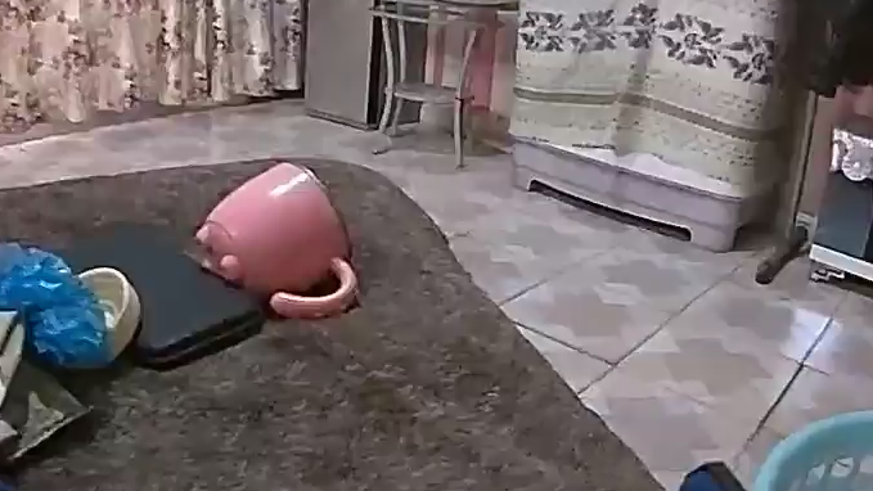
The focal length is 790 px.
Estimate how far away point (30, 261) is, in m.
0.381
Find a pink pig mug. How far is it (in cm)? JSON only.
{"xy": [273, 237], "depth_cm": 46.3}
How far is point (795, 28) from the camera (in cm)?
175.6
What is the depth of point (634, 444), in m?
1.185
